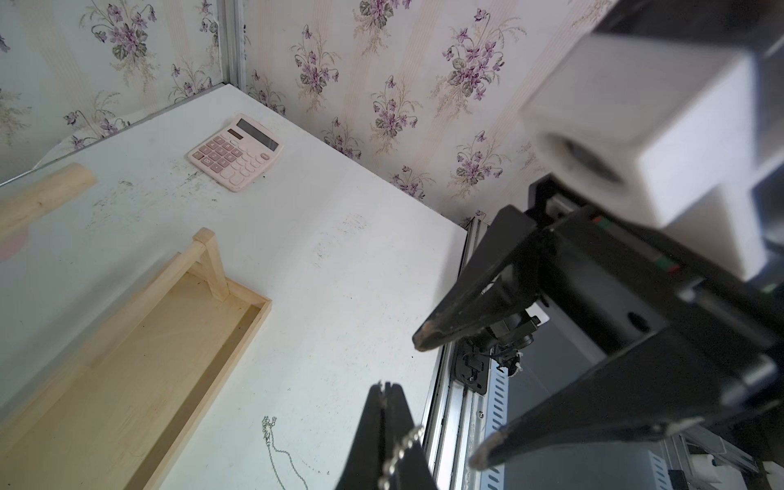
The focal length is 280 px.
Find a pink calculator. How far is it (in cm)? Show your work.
Location: (241, 152)
Opposite edges: (209, 175), (268, 130)
Apparent size = sqrt((268 - 209)^2 + (175 - 130)^2) = 74 px
Real size ≈ 14.9 cm
Depth = focal length * real size / apparent size = 280 * 14.9 / 74 = 56.4 cm
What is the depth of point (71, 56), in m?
0.43
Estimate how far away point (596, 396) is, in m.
0.09
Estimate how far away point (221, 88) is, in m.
0.67
